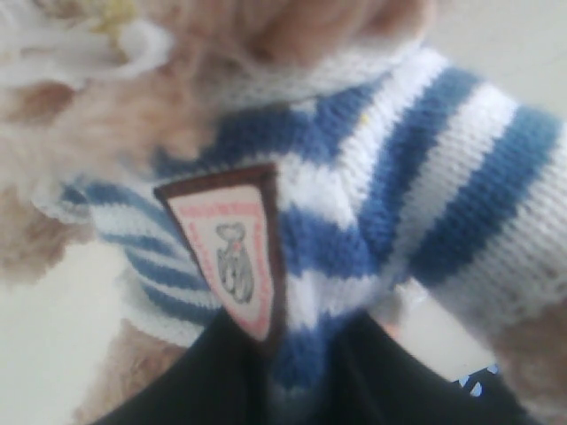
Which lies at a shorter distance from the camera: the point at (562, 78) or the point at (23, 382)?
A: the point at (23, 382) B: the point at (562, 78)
B
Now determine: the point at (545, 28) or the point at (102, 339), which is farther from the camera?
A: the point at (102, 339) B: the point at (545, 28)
A
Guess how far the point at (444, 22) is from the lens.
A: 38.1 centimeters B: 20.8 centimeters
B
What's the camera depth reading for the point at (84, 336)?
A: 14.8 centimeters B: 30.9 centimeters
B
